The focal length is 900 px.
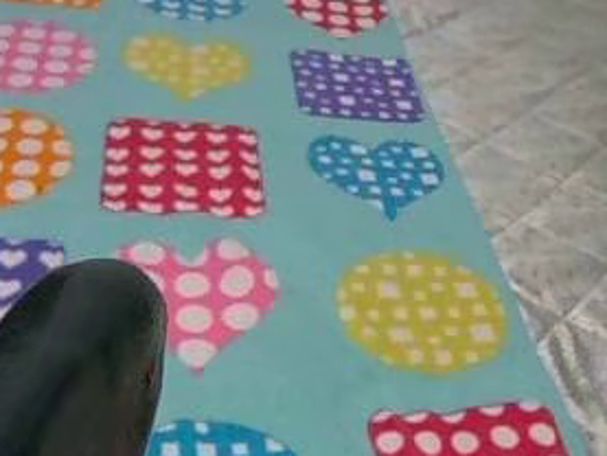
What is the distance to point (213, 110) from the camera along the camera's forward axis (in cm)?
86.7

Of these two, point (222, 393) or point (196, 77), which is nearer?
point (222, 393)

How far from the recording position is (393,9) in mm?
1134

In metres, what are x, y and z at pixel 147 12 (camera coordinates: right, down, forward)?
(-0.166, -0.233, 1.000)

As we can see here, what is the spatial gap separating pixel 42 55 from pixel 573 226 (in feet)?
1.75

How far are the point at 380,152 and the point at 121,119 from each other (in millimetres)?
240

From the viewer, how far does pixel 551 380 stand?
0.64 meters

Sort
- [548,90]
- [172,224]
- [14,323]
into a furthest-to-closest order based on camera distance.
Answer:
[548,90]
[172,224]
[14,323]

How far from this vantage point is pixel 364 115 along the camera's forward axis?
907 mm

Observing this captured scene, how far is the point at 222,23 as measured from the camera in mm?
1014

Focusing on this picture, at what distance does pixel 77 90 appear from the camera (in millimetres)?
857

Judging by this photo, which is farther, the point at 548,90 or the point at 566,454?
the point at 548,90

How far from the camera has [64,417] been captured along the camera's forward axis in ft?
0.24

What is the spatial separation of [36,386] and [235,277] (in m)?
0.61

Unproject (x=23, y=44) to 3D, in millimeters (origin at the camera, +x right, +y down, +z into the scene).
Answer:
(-270, -177, 906)

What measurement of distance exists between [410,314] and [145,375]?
593 mm

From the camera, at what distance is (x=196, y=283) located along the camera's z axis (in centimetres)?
67.4

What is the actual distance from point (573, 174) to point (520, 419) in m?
0.36

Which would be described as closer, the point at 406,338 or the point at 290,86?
the point at 406,338

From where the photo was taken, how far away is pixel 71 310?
0.09m

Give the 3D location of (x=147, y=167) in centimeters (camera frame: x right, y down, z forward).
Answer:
(-13.0, -5.0, 78.1)

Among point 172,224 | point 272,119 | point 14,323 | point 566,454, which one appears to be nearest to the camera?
point 14,323

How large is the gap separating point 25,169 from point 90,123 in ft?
0.29
